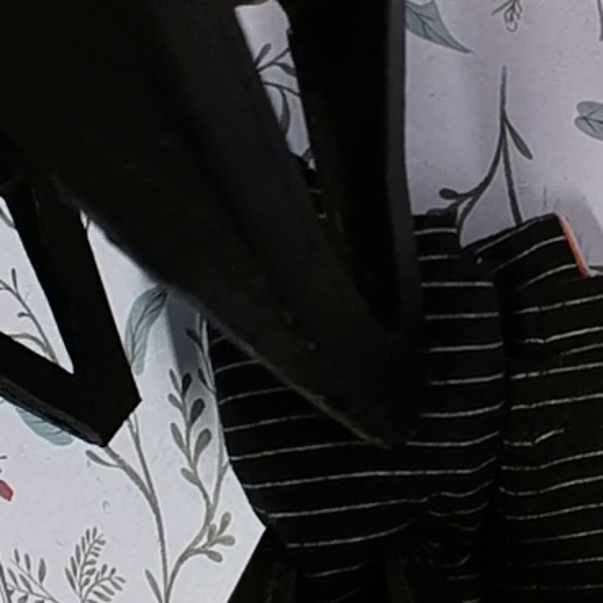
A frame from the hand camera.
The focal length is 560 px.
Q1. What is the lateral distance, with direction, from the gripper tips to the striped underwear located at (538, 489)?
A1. right 3.2 centimetres

